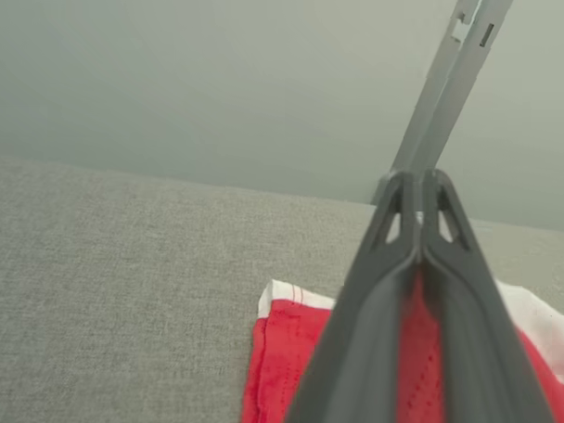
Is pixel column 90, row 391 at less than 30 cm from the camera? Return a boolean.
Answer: true
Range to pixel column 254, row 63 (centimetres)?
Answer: Approximately 58.4 cm.
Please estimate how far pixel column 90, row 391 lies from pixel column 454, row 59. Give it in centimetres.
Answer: ~55.4 cm
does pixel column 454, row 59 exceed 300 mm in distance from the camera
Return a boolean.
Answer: true
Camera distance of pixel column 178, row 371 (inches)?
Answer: About 9.5 in from the camera.
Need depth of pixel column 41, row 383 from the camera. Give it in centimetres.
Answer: Its depth is about 22.7 cm.
